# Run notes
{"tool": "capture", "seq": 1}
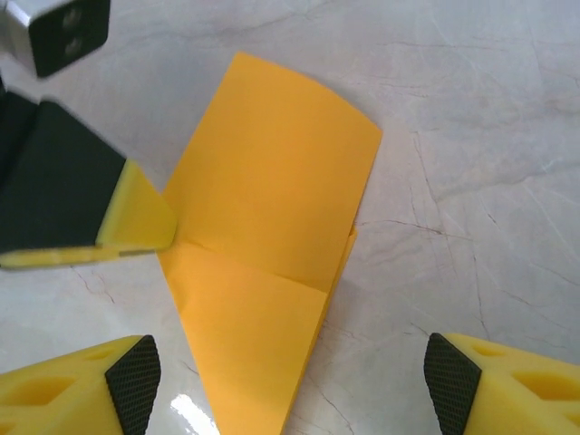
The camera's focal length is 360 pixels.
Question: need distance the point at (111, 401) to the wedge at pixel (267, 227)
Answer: approx. 0.106 meters

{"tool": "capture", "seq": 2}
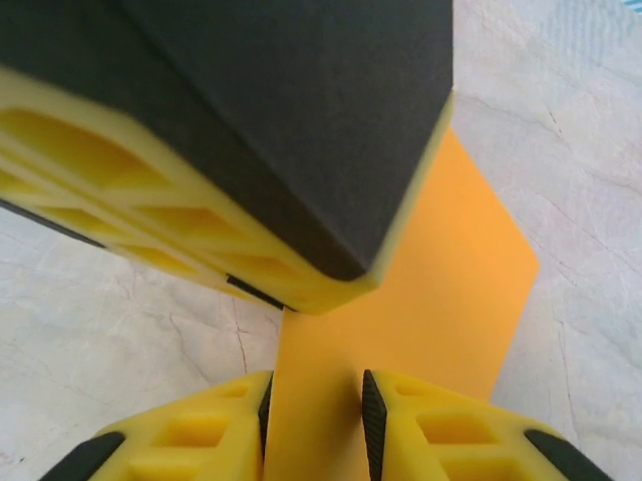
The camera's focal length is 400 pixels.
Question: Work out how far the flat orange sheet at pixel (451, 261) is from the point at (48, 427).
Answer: approx. 0.128 meters

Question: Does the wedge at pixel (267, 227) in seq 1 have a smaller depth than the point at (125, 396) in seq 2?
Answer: nope

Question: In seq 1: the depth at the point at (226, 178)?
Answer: approx. 0.172 meters

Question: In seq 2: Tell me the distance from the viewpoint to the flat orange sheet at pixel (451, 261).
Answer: approx. 0.135 meters

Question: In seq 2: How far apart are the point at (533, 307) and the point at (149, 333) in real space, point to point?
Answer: approx. 0.146 meters

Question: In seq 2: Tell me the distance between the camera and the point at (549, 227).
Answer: approx. 0.188 meters

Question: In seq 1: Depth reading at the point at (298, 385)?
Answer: approx. 0.157 meters

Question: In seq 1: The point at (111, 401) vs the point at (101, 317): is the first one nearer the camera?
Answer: yep

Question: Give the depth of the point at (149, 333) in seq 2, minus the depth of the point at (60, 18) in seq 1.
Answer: -0.026 meters

